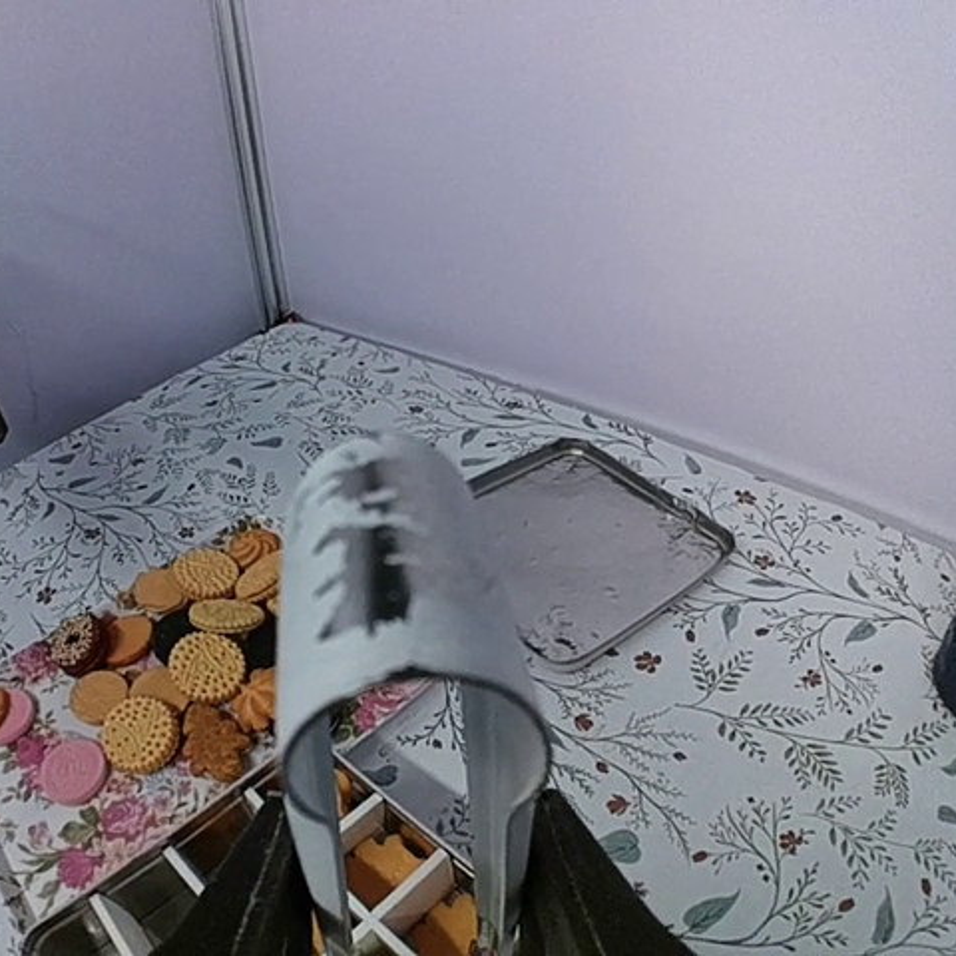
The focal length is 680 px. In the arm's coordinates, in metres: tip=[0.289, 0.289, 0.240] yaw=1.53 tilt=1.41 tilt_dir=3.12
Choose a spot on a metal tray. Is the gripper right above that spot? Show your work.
Metal tray: pixel (598, 548)
Where the gripper would land: below the picture
Error right in the picture ≈ 0.116 m
Error up in the picture ≈ 0.308 m
Picture right, in the arm's axes = (cos(yaw), sin(yaw)) = (cos(1.53), sin(1.53)) = (0.041, 0.999)
Picture up, in the arm's axes = (-sin(yaw), cos(yaw)) = (-0.999, 0.041)
Move = error right × picture right + error up × picture up = 0.116 × (0.041, 0.999) + 0.308 × (-0.999, 0.041) = (-0.303, 0.129) m
Target = tip + move = (0.289, 0.289) + (-0.303, 0.129) = (-0.014, 0.418) m
Distance to move = √((-0.303)² + 0.129²) = 0.329 m
Lined up (within 0.02 m)? 0.329 ≥ 0.02, so no
